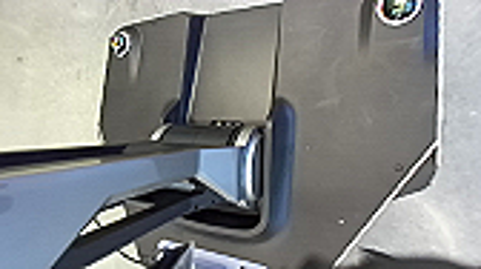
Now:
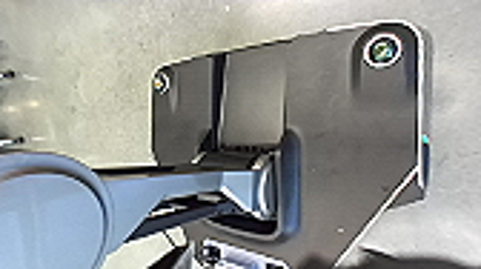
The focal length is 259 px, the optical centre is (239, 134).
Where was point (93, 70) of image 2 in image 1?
[35, 42]
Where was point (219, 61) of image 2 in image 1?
[195, 23]
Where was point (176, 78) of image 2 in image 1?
[139, 39]
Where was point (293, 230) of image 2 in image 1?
[281, 222]
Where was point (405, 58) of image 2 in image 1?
[425, 12]
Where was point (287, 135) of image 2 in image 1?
[279, 104]
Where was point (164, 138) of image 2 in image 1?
[118, 113]
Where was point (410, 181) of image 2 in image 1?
[428, 158]
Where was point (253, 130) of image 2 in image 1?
[232, 104]
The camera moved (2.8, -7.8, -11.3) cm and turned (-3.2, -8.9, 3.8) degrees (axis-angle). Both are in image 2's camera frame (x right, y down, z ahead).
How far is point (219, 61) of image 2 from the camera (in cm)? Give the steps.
Match in image 1: (195, 23)
Lens distortion: small
Corrected for the turn = (195, 23) rotated by (3.2, 8.9, -3.8) degrees = (227, 9)
Shift in y = 9 − 61 = -52 px
Pixels from centre = 9 − 134 = -125 px
Depth = (focal length × move down − pixels from centre × move ahead) ÷ shift = (259 × (-7.8) − (-125) × (-11.3)) ÷ (-52) = (-2020.2 − 1412.5) ÷ (-52) = -3432.7 ÷ (-52) = 66.0 cm
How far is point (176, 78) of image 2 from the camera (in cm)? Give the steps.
Match in image 1: (139, 39)
Lens distortion: small
Corrected for the turn = (139, 39) rotated by (3.2, 8.9, -3.8) degrees = (175, 33)
Shift in y = 33 − 78 = -45 px
Pixels from centre = 33 − 134 = -101 px
Depth = (focal length × move down − pixels from centre × move ahead) ÷ shift = (259 × (-7.8) − (-101) × (-11.3)) ÷ (-45) = (-2020.2 − 1141.3) ÷ (-45) = -3161.5 ÷ (-45) = 70.3 cm
